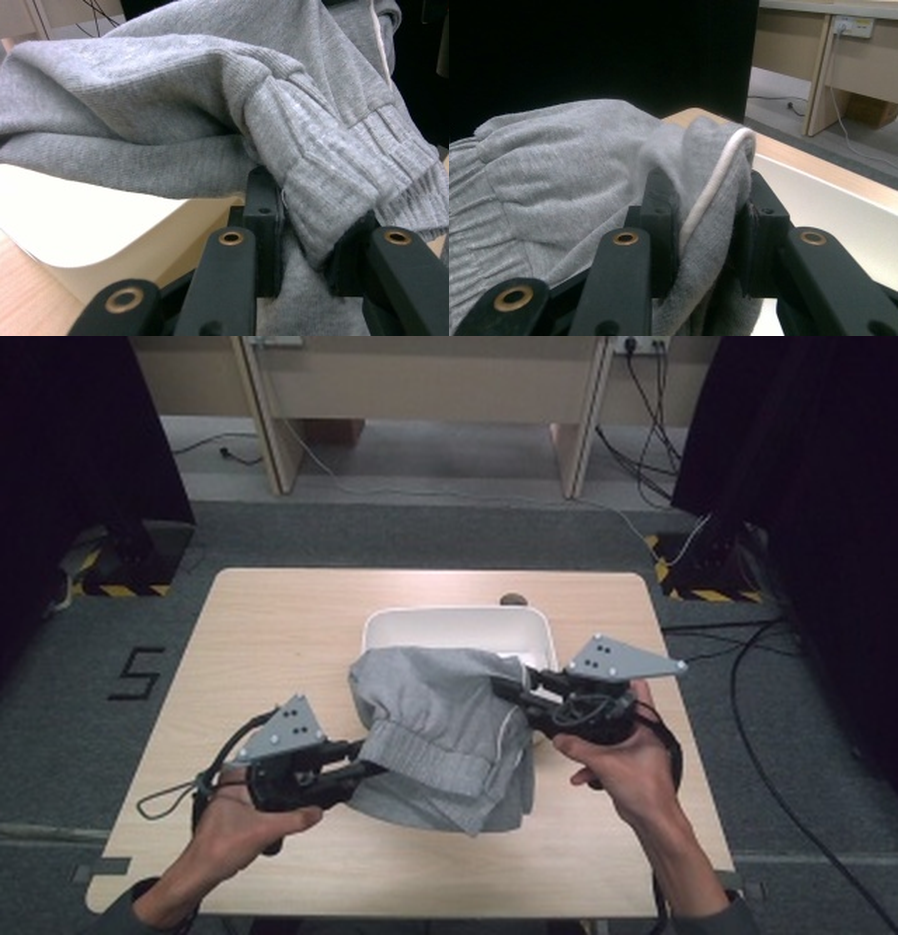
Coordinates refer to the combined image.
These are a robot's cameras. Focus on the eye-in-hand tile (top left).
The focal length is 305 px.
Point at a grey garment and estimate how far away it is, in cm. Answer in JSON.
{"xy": [185, 105], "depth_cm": 10.4}
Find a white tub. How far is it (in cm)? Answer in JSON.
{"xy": [79, 225], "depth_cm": 30.1}
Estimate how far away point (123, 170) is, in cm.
10.1
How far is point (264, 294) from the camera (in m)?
0.080
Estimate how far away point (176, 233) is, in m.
0.265
